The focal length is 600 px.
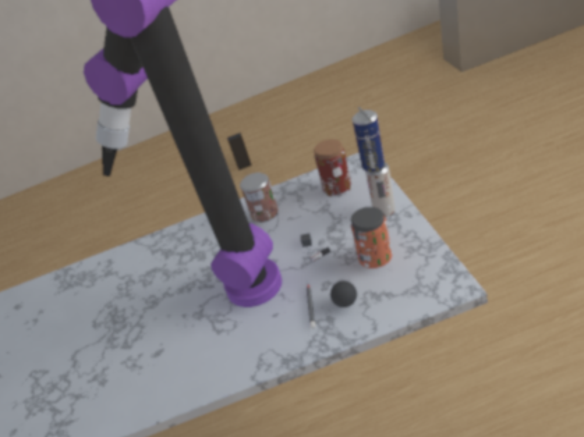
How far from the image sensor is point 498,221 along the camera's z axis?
98.93 inches

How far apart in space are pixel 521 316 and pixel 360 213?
112.2 cm

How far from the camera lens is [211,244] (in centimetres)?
153.2

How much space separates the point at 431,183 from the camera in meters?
2.80

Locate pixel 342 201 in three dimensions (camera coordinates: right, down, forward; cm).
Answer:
(12.6, -4.3, 153.9)

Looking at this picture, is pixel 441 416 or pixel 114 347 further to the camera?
pixel 441 416

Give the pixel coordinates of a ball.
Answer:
(343,294)

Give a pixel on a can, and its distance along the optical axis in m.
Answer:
[381, 191], 1.397 m

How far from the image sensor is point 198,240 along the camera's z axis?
5.110ft

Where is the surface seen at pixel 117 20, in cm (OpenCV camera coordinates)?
(-26.9, -30.7, 93.2)

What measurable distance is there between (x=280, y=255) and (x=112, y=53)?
60.4cm

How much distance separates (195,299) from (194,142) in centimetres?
44.9

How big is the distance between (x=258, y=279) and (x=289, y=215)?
0.910 ft

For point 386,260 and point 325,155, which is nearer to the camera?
point 386,260

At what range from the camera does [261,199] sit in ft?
4.92

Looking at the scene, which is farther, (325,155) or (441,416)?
(441,416)

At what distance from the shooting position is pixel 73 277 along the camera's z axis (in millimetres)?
1564

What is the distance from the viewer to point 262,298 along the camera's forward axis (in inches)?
51.70

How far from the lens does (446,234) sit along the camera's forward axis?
2527mm
